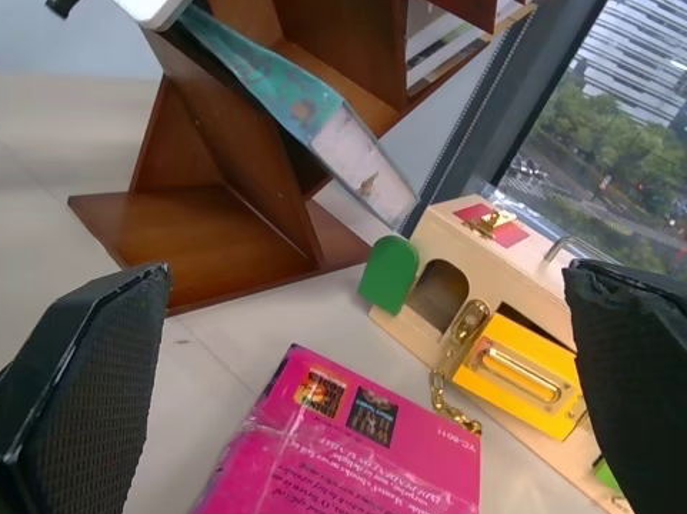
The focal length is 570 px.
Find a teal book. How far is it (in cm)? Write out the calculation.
Pixel: (294, 99)
Opposite edges: (284, 126), (326, 84)
Size in pixels = sqrt((326 - 284)^2 + (126 - 84)^2) = 59 px
Actual size: about 2.9 cm
Distance from the camera = focal length * actual size / size in pixels = 570 * 2.9 / 59 = 28.0 cm
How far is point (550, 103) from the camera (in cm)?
85.2
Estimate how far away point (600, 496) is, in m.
0.406
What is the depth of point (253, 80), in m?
0.288
